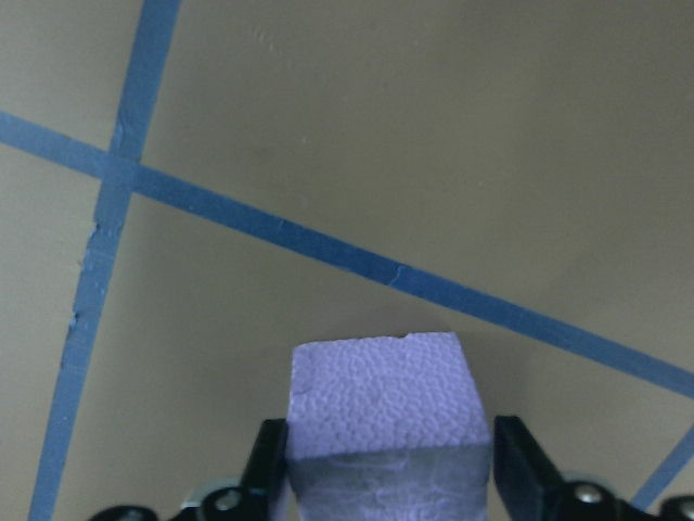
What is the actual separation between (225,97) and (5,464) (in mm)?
181

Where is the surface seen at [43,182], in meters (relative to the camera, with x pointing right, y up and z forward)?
(-0.102, 0.025, 0.164)

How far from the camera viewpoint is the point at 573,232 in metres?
0.171

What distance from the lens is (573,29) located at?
14.8 cm

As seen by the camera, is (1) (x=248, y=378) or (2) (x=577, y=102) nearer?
(2) (x=577, y=102)

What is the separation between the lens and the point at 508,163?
0.162 meters

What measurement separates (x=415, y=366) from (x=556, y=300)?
59 mm

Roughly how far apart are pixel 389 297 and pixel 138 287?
9.0 centimetres

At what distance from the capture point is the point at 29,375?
19.2 centimetres

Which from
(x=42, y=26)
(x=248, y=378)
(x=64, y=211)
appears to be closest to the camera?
(x=42, y=26)

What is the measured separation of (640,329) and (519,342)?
44 millimetres

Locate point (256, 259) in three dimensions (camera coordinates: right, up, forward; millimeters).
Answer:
(-34, -1, 175)

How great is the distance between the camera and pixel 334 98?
15.5cm

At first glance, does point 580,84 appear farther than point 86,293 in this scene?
No

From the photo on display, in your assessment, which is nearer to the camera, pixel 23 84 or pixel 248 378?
pixel 23 84

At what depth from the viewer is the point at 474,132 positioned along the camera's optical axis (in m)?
0.159

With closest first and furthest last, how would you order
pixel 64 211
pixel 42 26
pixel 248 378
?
pixel 42 26, pixel 64 211, pixel 248 378

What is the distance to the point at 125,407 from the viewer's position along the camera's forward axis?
0.648ft

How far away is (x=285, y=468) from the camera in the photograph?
0.449ft

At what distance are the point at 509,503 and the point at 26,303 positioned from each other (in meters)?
0.174

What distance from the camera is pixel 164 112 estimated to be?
0.512 feet

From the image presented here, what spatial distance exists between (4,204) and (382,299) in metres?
0.132

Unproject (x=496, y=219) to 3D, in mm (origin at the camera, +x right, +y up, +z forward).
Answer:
(48, 13, 170)
